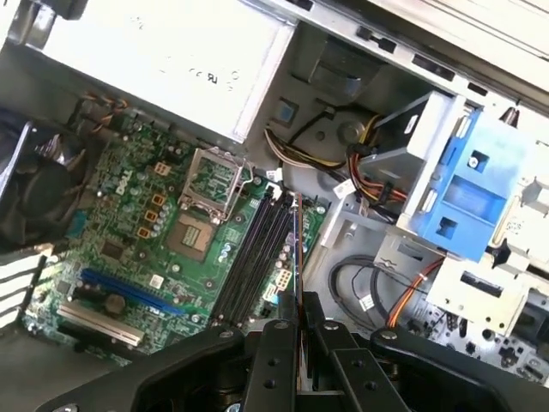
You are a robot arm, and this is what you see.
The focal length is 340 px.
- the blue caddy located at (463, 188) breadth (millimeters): 46
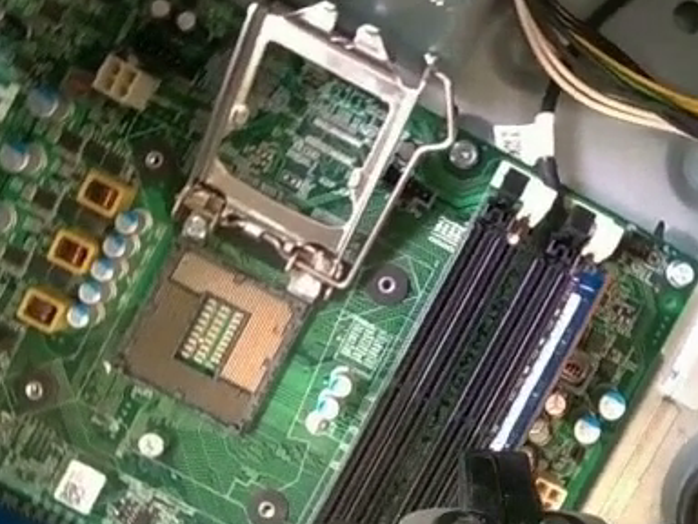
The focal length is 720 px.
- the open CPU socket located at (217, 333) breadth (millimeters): 41
